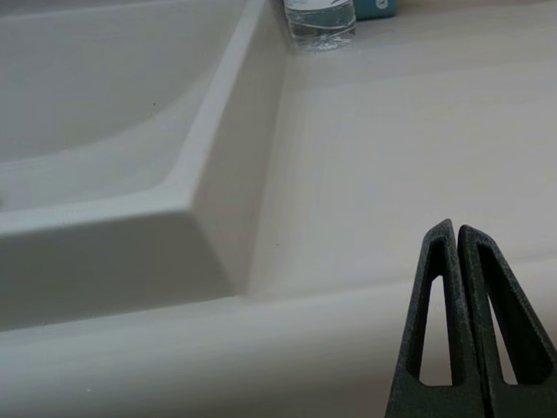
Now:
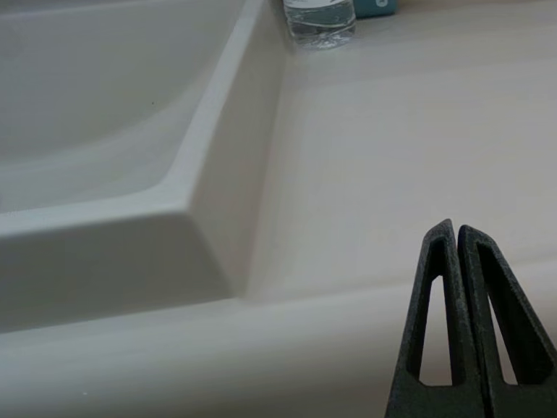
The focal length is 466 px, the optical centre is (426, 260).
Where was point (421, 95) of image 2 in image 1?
[421, 96]
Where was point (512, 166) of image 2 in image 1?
[511, 166]
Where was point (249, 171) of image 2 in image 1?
[250, 171]
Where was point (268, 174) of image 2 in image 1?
[268, 174]
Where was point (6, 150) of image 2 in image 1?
[8, 150]
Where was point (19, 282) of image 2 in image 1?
[23, 280]
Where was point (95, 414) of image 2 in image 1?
[98, 411]
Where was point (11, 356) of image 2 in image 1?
[15, 353]
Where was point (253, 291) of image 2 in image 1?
[254, 290]
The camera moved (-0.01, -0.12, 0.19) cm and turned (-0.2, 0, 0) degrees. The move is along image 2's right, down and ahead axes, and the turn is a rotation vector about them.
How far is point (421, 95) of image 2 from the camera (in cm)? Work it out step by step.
Match in image 1: (421, 96)
Lens distortion: small
Without the rotation = (421, 96) rotated by (0.2, 0, 0) degrees = (421, 94)
Disparity in y = 94 - 95 = -1 px, too small to triangulate
Estimated depth: about 35.1 cm
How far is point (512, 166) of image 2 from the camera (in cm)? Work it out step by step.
Match in image 1: (511, 166)
Lens distortion: small
Without the rotation = (511, 166) rotated by (0.2, 0, 0) degrees = (511, 164)
Disparity in y = 164 - 166 = -2 px, too small to triangulate
Estimated depth: about 27.9 cm
